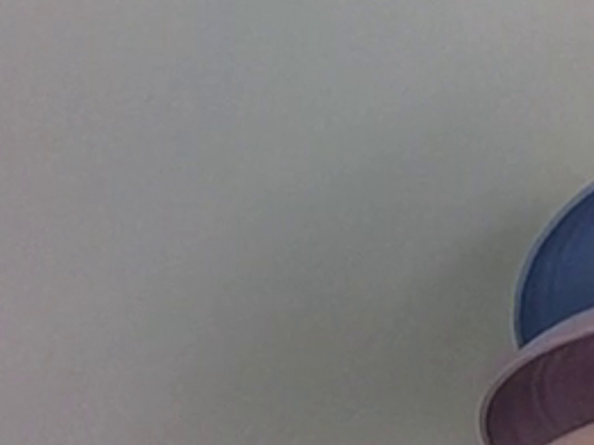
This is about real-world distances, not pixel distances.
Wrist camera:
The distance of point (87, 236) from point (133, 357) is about 9cm.
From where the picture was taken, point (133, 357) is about 53cm away.
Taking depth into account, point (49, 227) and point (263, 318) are 16cm apart.
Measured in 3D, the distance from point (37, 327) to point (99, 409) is 8cm.
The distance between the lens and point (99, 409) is 54cm.
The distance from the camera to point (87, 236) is 49cm.
